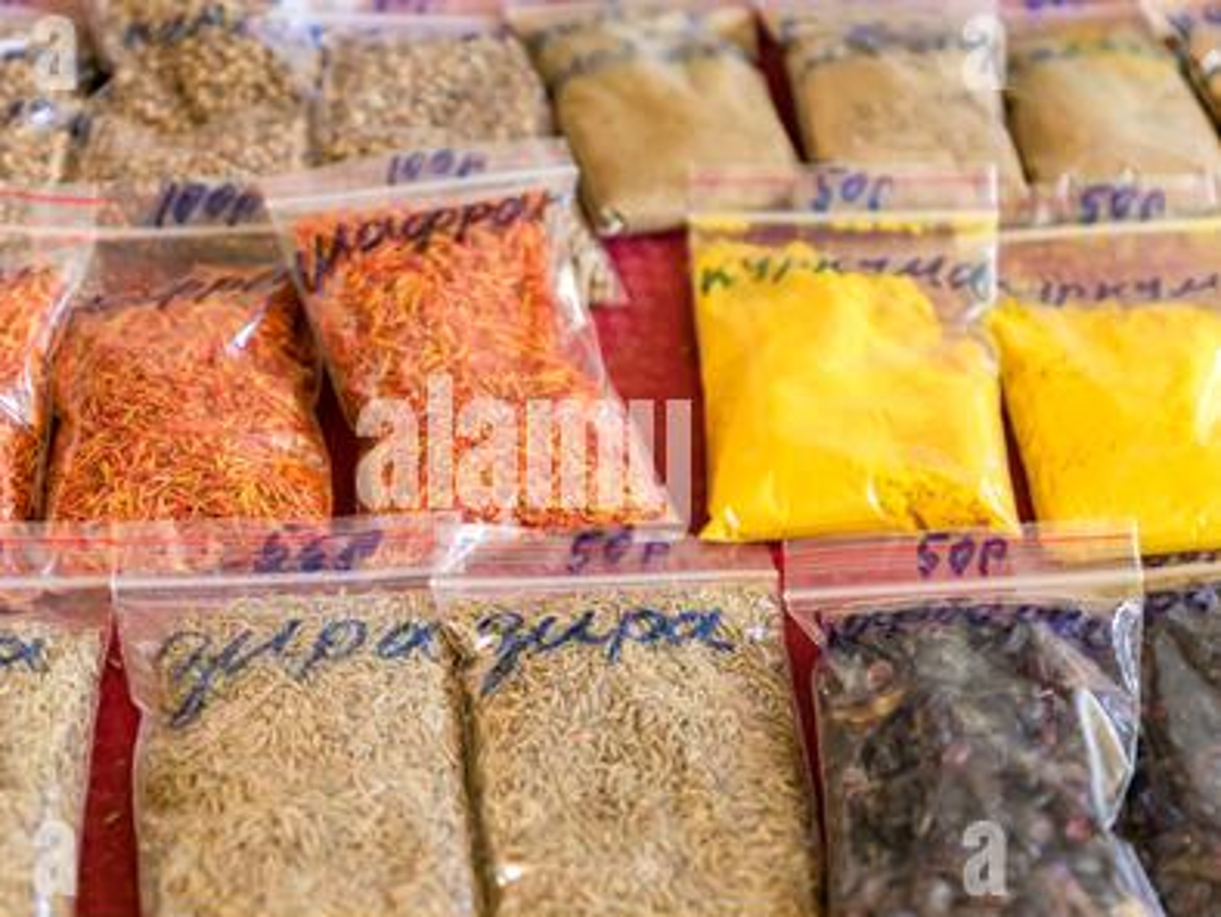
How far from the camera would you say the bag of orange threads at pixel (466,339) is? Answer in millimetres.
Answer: The depth is 667 mm.
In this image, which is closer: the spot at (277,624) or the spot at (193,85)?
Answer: The nearer one is the spot at (277,624).
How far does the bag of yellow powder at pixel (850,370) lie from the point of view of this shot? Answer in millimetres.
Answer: Around 673 mm.
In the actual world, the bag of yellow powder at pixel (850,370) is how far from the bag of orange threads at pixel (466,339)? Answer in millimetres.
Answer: Around 103 mm, point to point.
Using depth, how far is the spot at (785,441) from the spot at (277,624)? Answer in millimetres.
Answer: Best guess: 145 mm.
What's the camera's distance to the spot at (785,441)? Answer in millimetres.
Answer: The camera is 659 mm from the spot at (785,441).
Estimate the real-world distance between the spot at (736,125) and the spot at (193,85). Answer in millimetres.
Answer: Just about 161 mm.
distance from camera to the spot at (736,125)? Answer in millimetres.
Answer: Roughly 751 mm from the viewpoint.
